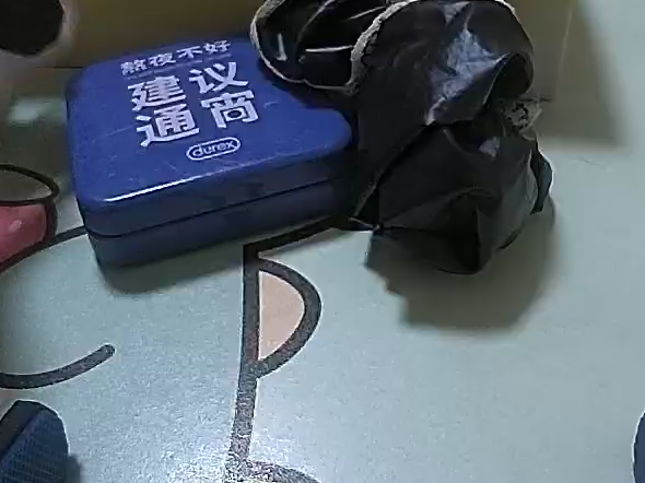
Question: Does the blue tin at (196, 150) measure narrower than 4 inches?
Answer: yes

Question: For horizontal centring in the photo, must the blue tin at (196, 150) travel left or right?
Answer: right

